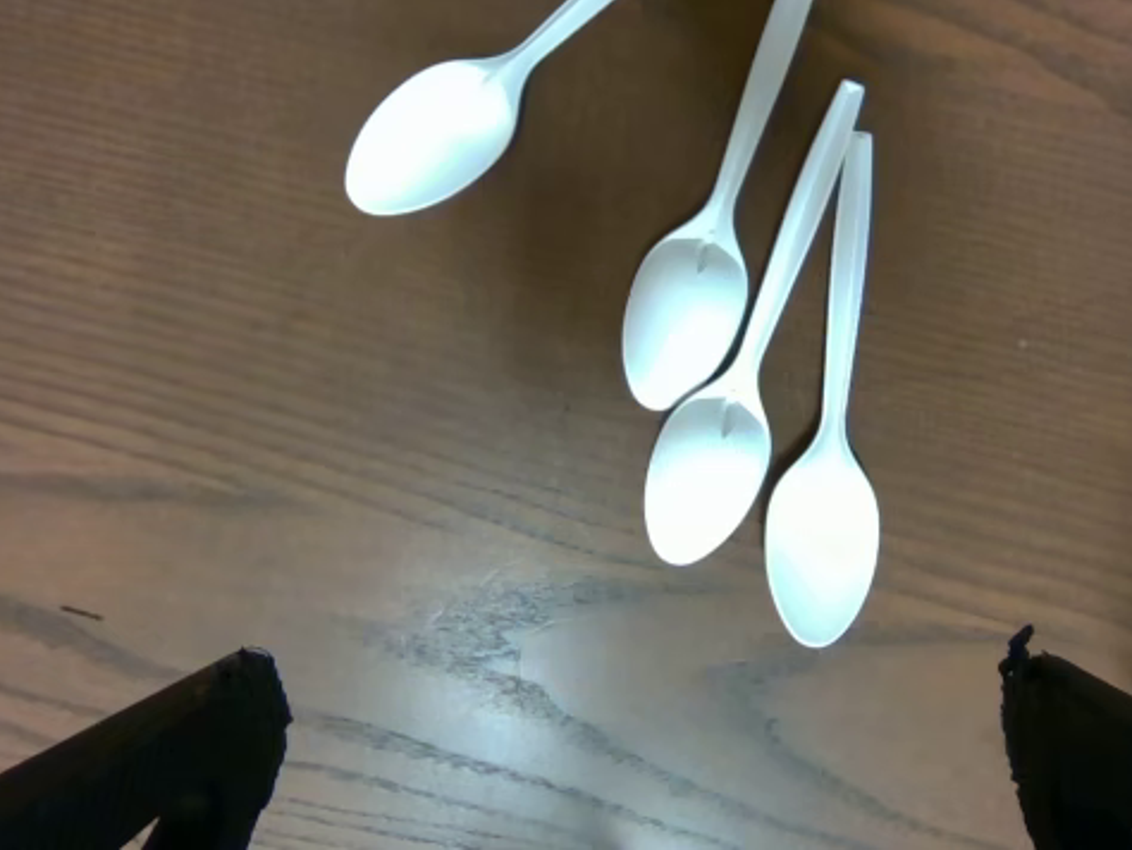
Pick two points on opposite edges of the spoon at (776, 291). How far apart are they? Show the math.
Actual size ≈ 17.1 cm
Edges: (669, 562), (859, 86)
Size in the image = sqrt((859 - 669)^2 + (562 - 86)^2) = 513 px
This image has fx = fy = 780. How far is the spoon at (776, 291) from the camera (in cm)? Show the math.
Depth = focal length * actual size / size in the image = 780 * 17.1 / 513 = 26.0 cm
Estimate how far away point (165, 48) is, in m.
0.249
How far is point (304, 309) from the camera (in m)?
0.254
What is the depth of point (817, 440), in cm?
25.8
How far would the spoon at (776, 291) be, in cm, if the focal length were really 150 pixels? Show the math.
Depth = focal length * actual size / size in the image = 150 * 17.1 / 513 = 5.0 cm
